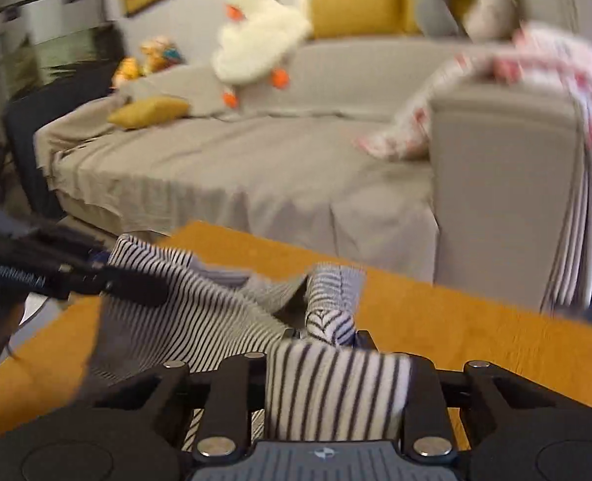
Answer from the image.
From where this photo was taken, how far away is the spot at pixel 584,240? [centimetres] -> Close to 77.9 cm.
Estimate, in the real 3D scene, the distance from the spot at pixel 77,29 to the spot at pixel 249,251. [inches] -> Roughly 114.8 in.
